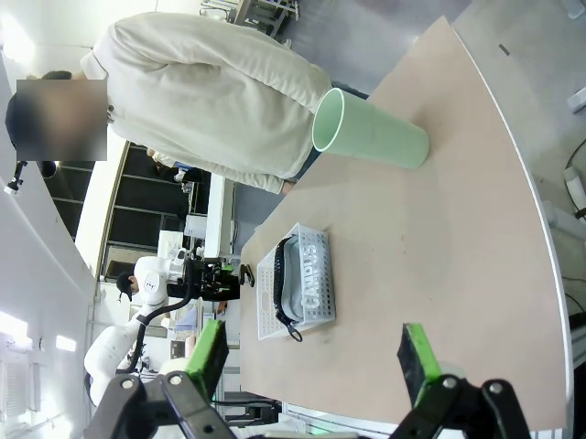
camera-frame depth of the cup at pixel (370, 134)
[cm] 36.4
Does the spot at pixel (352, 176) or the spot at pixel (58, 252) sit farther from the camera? spot at pixel (58, 252)
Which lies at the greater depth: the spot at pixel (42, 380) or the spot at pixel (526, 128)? spot at pixel (42, 380)
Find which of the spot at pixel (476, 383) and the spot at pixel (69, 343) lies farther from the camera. spot at pixel (69, 343)
